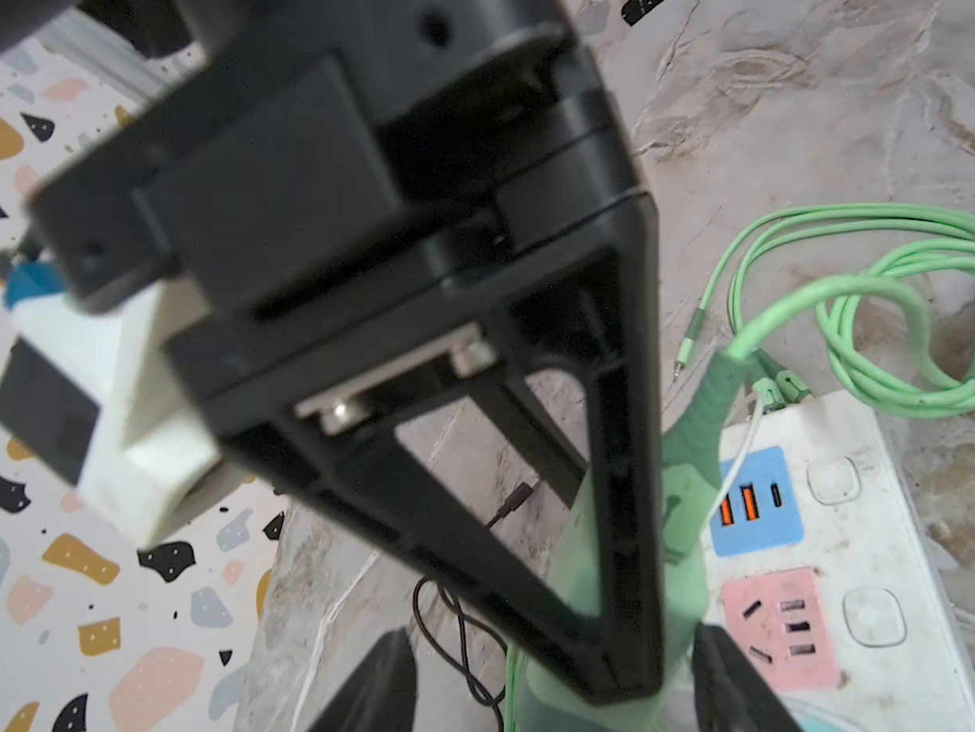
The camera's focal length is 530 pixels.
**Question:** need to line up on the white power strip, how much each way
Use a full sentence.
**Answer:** For the TCP to aim directly at the white power strip, the required in-plane correction is 9.6 cm right and 6.3 cm down.

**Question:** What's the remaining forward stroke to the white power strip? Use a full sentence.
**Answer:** The approach depth from the fingertips to the white power strip is about 4.4 cm.

